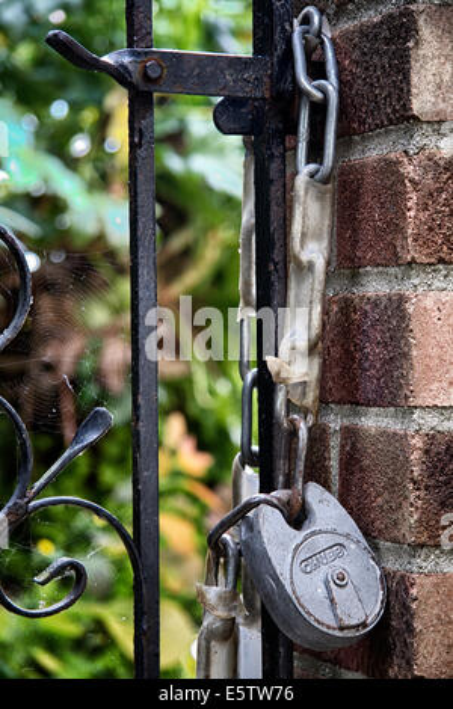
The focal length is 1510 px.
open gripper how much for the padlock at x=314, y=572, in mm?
around 80mm
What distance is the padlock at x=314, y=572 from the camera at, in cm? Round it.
around 75cm
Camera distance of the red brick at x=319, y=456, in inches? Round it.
around 32in
